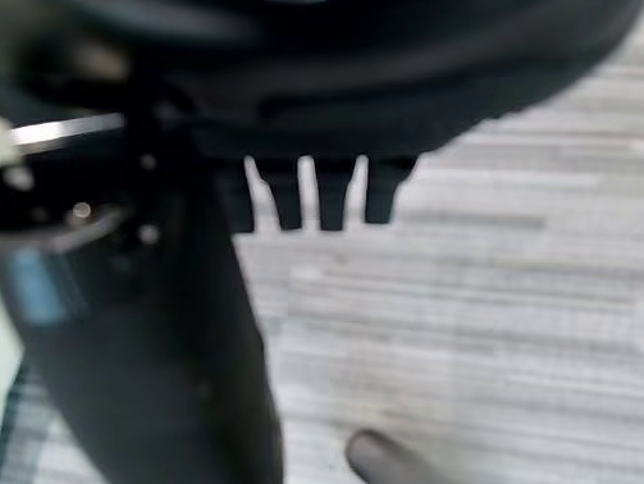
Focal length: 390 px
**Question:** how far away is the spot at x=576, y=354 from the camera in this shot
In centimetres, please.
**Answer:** That's 53.5 cm.

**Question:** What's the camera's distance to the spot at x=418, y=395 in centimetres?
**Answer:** The camera is 55.5 cm from the spot at x=418, y=395.

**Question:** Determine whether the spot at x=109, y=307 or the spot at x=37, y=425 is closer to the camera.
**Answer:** The spot at x=109, y=307, I think.

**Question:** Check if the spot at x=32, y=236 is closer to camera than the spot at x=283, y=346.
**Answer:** yes

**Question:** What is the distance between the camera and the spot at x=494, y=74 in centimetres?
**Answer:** About 6.0 cm.

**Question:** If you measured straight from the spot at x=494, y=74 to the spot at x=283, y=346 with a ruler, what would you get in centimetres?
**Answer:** It's about 59.2 cm.

